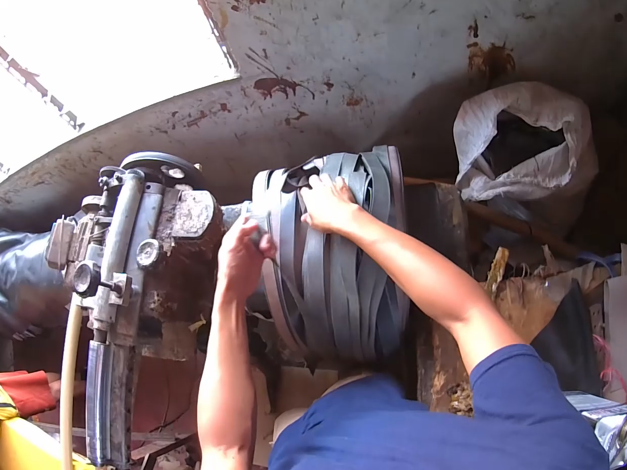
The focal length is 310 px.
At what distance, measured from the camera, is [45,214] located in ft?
4.156

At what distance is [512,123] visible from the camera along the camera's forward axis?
2.238ft

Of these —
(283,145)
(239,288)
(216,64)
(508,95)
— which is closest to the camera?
(239,288)

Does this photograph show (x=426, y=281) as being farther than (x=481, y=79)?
No

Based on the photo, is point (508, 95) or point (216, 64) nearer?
point (508, 95)

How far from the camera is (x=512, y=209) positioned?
3.071 feet

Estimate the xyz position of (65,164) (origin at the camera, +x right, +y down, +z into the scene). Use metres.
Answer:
(-1.046, -0.325, 0.993)

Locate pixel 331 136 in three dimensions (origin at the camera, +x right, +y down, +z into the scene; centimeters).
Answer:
(6.6, -34.9, 106.2)

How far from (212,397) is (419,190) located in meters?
0.584

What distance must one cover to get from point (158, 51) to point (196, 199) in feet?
2.033

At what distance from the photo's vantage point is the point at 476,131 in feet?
2.226

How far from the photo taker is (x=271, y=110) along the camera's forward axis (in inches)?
35.44

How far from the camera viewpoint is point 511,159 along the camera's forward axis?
2.315 ft

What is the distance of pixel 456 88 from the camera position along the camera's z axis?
0.819 metres

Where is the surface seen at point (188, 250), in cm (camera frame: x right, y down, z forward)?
(-26.9, 3.1, 63.3)

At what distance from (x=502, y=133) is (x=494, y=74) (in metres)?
0.221

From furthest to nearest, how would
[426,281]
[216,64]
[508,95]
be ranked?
[216,64] → [508,95] → [426,281]

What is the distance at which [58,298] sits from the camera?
892 mm

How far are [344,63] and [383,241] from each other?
1.830ft

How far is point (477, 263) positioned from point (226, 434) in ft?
3.299

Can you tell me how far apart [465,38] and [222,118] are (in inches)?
29.75

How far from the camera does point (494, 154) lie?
717mm
